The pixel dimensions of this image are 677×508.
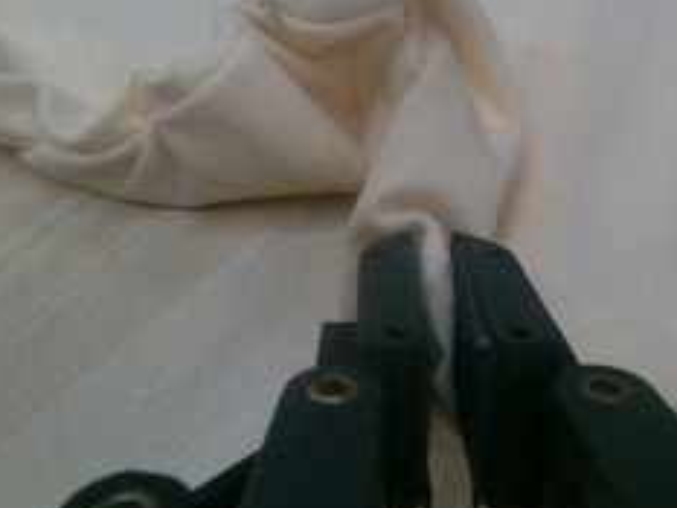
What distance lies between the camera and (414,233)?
0.103 meters

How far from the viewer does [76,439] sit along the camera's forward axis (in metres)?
0.114

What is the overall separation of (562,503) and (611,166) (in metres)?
0.098

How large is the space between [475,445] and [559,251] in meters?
0.060

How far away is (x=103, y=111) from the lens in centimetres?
12.2

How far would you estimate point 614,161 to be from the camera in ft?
0.483

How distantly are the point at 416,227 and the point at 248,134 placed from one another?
0.128 ft

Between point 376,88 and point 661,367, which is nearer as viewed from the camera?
point 661,367

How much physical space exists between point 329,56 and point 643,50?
0.099 meters

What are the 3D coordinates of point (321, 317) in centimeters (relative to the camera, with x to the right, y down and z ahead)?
(-0.3, 1.3, 12.7)

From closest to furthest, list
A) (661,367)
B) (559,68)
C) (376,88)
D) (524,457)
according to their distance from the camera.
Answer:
(524,457), (661,367), (376,88), (559,68)

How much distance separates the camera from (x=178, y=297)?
0.423ft

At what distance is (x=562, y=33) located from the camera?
0.566ft

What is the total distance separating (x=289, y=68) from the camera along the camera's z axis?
0.412ft

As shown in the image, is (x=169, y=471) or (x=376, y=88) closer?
(x=169, y=471)

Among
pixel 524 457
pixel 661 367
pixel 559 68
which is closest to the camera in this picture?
pixel 524 457

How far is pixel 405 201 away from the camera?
10.3 cm

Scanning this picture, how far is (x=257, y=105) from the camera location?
4.70 inches

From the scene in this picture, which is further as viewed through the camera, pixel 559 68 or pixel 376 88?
pixel 559 68

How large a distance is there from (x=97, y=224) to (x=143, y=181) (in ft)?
0.050

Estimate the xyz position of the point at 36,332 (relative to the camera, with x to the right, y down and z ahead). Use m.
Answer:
(-0.058, 0.015, 0.124)

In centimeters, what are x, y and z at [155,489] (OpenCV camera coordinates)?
(-1.8, 2.3, 6.2)
